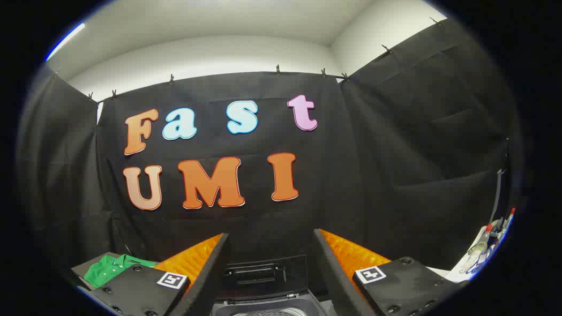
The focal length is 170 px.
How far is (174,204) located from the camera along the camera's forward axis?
2.826ft

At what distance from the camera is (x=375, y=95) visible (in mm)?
1065

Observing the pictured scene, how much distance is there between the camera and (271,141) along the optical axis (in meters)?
1.040

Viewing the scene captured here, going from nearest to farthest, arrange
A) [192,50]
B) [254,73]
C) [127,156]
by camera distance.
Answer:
[127,156]
[254,73]
[192,50]

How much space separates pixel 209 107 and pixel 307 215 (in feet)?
3.280

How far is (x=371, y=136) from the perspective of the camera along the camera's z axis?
3.601 feet

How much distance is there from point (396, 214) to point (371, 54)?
69.28 inches

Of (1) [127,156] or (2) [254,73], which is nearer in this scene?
(1) [127,156]

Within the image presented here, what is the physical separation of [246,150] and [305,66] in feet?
4.410

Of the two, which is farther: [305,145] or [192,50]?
[192,50]

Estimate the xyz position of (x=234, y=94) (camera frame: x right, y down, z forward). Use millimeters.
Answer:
(-300, -487, 1049)

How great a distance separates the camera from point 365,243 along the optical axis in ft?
3.343

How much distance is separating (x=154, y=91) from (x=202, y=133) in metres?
0.600

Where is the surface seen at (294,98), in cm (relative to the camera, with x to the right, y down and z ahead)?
(10.0, -46.7, 112.4)

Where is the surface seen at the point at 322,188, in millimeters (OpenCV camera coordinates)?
(268, 220, 1066)

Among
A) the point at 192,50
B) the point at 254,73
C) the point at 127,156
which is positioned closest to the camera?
the point at 127,156

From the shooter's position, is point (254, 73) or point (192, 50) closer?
point (254, 73)

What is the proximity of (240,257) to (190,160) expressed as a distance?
2.503ft

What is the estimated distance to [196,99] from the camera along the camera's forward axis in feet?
3.240

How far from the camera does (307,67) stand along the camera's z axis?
1.611m

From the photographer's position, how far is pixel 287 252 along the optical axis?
956 mm

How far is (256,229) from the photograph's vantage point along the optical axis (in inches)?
37.24

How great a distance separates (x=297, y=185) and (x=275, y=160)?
0.217 m
